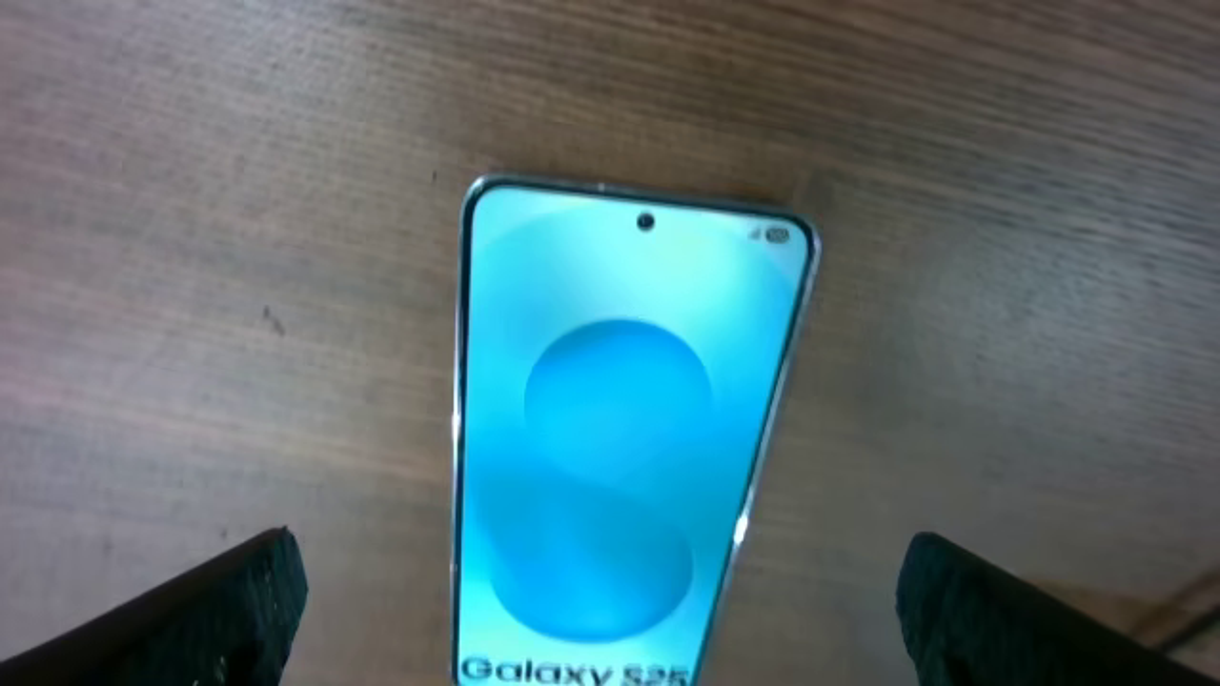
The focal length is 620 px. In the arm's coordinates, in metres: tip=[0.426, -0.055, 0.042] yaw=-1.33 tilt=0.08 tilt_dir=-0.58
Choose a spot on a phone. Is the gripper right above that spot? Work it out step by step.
Phone: pixel (633, 298)
Where the gripper would land: (595, 413)
Offset right in the image ≈ 0.008 m
Offset up in the image ≈ 0.027 m
Image right, in the arm's axes = (cos(yaw), sin(yaw)) = (cos(-1.33), sin(-1.33)) = (0.238, -0.971)
Image up, in the arm's axes = (-sin(yaw), cos(yaw)) = (0.971, 0.238)
Move = offset right × image right + offset up × image up = 0.008 × (0.238, -0.971) + 0.027 × (0.971, 0.238) = (0.028, -0.001) m
Goal = tip + move = (0.426, -0.055) + (0.028, -0.001) = (0.454, -0.056) m
Distance to move = √(0.028² + (-0.001)²) = 0.028 m
Lined up (within 0.02 m)? 0.028 ≥ 0.02, so no
